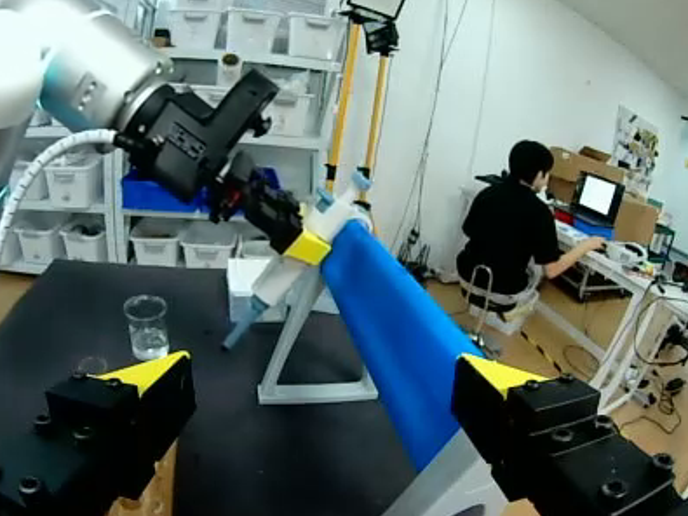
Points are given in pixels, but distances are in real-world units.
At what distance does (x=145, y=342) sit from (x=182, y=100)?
14.57 inches

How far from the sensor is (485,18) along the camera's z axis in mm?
2278

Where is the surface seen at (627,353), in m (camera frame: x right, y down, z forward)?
(1.256, 0.446, 1.229)

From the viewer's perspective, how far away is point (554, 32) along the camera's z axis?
2.45 meters

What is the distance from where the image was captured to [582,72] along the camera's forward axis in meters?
2.68

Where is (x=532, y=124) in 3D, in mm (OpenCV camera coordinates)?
(1656, -1122, 2752)

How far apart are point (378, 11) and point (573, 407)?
1.85 metres

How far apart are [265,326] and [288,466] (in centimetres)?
28.8

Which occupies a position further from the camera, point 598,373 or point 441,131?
point 441,131

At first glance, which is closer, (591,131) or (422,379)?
(422,379)

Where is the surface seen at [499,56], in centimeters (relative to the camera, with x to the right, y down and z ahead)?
(126.9, -157.7, 243.8)

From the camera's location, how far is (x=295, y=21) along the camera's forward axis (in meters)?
1.55

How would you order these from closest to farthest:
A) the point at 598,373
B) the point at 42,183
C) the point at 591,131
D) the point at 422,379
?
the point at 422,379 < the point at 598,373 < the point at 42,183 < the point at 591,131

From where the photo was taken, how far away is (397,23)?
84.50 inches

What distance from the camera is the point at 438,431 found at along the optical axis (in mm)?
166

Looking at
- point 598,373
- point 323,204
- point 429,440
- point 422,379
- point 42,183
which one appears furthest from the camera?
point 42,183

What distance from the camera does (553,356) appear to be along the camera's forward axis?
6.384 ft

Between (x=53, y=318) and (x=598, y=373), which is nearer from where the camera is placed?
(x=53, y=318)

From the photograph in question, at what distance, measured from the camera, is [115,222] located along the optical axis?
5.573 feet

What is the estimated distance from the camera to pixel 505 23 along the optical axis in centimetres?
233.1

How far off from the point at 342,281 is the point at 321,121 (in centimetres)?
207.7

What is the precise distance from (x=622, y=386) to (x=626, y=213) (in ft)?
4.70

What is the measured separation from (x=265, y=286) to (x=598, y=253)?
1.69 metres
